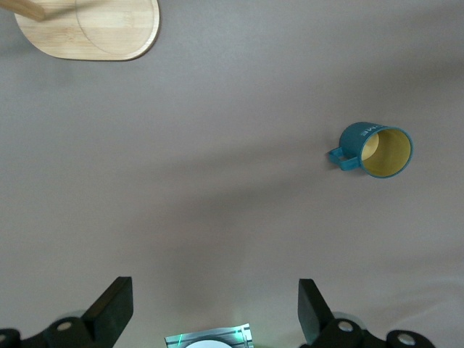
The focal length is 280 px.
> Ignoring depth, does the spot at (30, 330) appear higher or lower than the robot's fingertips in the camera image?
lower
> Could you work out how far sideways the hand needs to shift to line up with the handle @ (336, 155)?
right: 18.5 centimetres
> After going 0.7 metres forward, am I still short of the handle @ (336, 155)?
no
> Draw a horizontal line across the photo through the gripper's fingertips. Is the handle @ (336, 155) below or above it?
above
